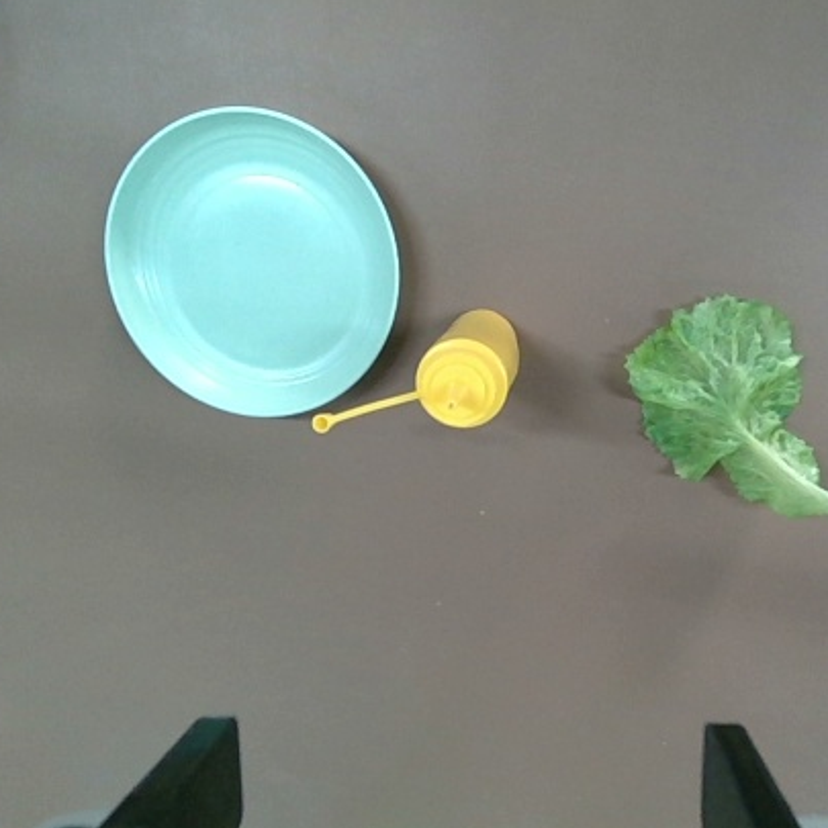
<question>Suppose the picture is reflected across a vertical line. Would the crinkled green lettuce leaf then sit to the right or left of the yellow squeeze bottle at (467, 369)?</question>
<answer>Left.</answer>
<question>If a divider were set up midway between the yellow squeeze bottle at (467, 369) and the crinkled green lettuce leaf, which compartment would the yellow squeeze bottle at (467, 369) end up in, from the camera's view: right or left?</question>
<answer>Left.</answer>
